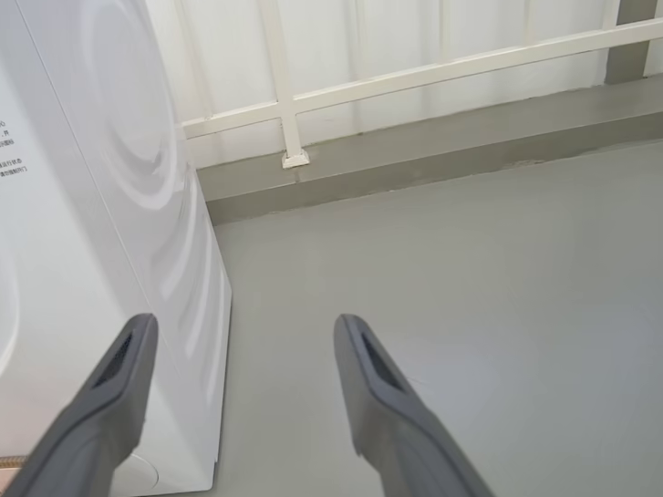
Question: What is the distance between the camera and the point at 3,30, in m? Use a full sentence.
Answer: From where the picture was taken, the point at 3,30 is about 0.272 m away.

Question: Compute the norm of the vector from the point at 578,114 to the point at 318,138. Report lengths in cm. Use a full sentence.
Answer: The segment joining the point at 578,114 and the point at 318,138 has a length of 67.6 cm.

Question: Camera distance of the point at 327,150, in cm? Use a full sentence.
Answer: Looking through the camera, the point at 327,150 is about 139.7 cm away.

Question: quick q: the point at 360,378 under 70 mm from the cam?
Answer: no

